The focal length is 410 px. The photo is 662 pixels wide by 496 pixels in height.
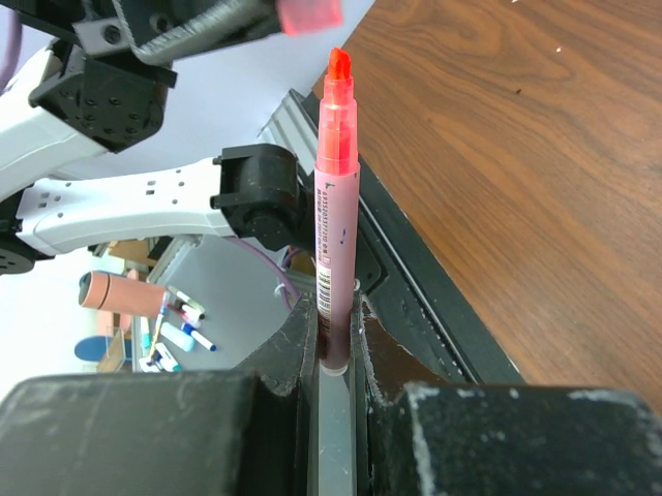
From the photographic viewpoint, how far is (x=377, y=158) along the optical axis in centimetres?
46.8

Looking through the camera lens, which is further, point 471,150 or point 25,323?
point 25,323

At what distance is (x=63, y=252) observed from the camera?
397 mm

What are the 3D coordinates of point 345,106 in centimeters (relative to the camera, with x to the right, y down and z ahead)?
(0.1, -3.2, 8.8)

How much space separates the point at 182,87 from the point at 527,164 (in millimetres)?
488

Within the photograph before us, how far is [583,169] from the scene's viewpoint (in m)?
0.30

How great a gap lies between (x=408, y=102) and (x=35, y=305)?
8.681 feet

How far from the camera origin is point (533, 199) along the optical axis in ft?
1.05

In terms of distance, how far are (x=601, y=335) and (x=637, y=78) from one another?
7.40 inches

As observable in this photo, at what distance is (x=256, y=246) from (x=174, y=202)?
9.08 inches

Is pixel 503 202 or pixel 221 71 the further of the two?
pixel 221 71

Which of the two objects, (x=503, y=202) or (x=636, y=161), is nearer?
(x=636, y=161)

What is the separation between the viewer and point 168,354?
26.70 inches

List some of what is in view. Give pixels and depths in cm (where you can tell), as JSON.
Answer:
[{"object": "pen", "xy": [336, 207], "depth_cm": 10.1}, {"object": "cap", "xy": [311, 13]}]

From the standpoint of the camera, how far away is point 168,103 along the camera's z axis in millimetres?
595

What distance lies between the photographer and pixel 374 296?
411 mm

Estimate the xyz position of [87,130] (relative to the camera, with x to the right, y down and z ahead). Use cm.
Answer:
(-16.2, -7.9, 25.8)

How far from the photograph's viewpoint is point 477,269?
34.1 centimetres
